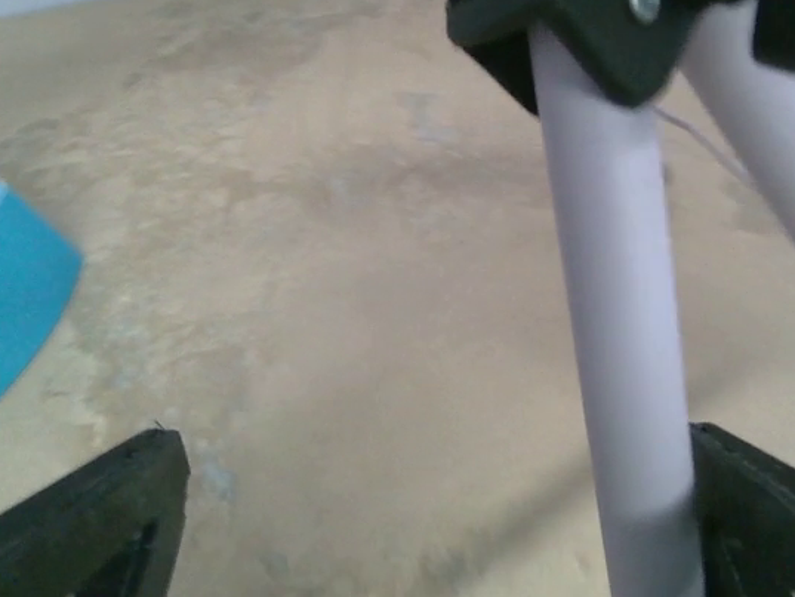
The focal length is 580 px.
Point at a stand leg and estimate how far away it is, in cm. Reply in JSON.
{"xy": [601, 145], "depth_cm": 7.2}
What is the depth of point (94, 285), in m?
0.313
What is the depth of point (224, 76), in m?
0.426
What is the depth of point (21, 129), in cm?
38.4
